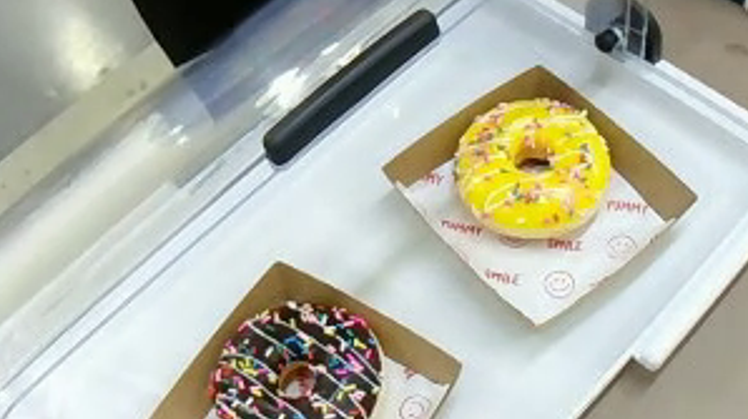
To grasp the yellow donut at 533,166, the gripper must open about 9.1 cm.
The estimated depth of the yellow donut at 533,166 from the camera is 54.6 cm.
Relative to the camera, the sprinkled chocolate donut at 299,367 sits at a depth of 46.9 cm.
